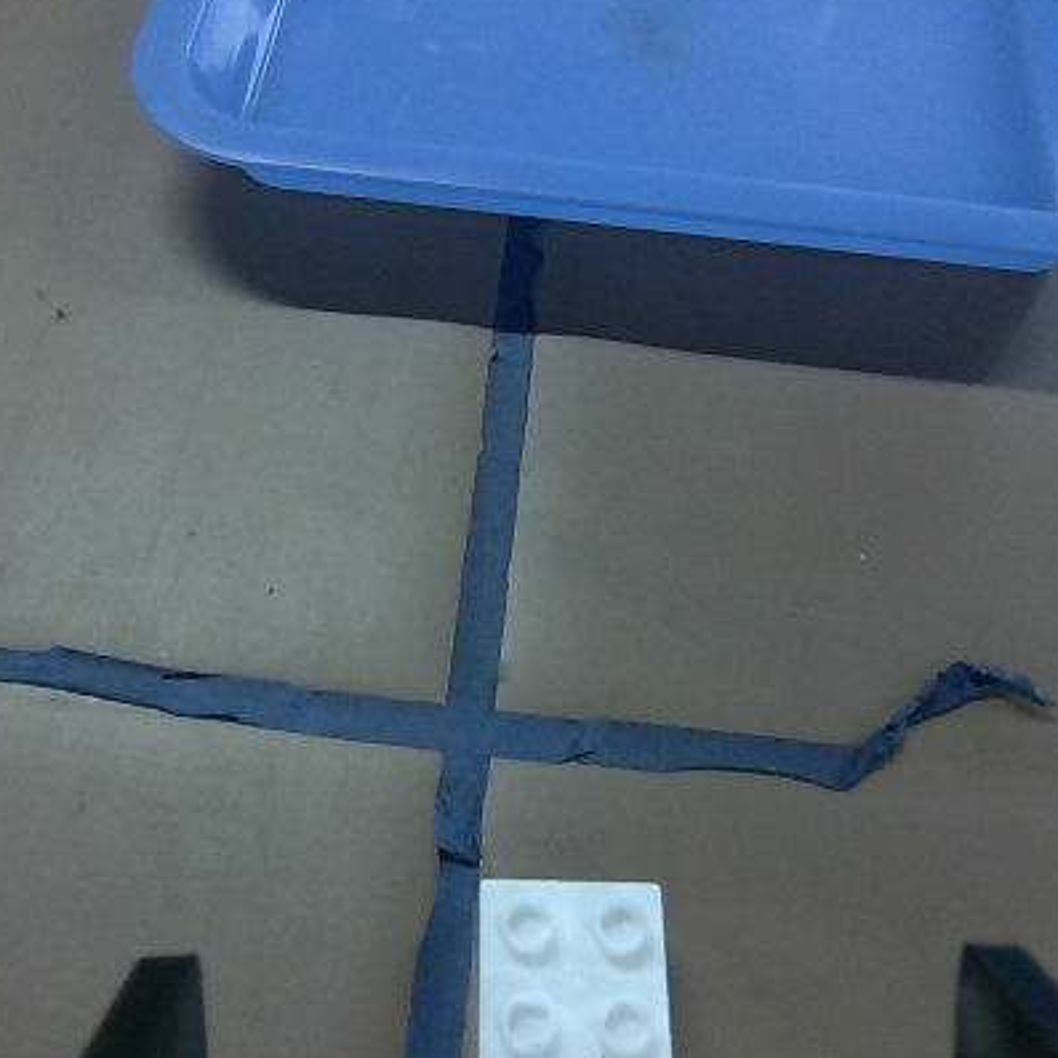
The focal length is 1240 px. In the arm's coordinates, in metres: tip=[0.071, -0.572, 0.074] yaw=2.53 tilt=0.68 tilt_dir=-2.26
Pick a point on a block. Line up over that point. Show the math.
Block: at (576, 990)
Going straight down, the gripper lands at: (540, 1052)
Error right in the picture ~ 0.007 m
Error up in the picture ~ 0.010 m
Picture right, in the arm's axes = (cos(yaw), sin(yaw)) = (cos(2.53), sin(2.53)) = (-0.819, 0.574)
Picture up, in the arm's axes = (-sin(yaw), cos(yaw)) = (-0.574, -0.819)
Move = error right * picture right + error up * picture up = 0.007 * (-0.819, 0.574) + 0.010 * (-0.574, -0.819) = (-0.011, -0.004) m
Goal = tip + move = (0.071, -0.572) + (-0.011, -0.004) = (0.060, -0.576) m
Length of the move = sqrt((-0.011)**2 + (-0.004)**2) = 0.012 m
Lined up already (within 0.02 m)? 0.012 < 0.02, so yes
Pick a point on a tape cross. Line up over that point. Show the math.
Tape cross: at (473, 736)
Going straight down, the gripper lands at: (540, 1052)
Error right in the picture ~ -0.010 m
Error up in the picture ~ 0.064 m
Picture right, in the arm's axes = (cos(yaw), sin(yaw)) = (cos(2.53), sin(2.53)) = (-0.819, 0.574)
Picture up, in the arm's axes = (-sin(yaw), cos(yaw)) = (-0.574, -0.819)
Move = error right * picture right + error up * picture up = -0.010 * (-0.819, 0.574) + 0.064 * (-0.574, -0.819) = (-0.029, -0.058) m
Goal = tip + move = (0.071, -0.572) + (-0.029, -0.058) = (0.042, -0.630) m
Length of the move = sqrt((-0.029)**2 + (-0.058)**2) = 0.065 m
Lined up already (within 0.02 m)? 0.065 >= 0.02, so no
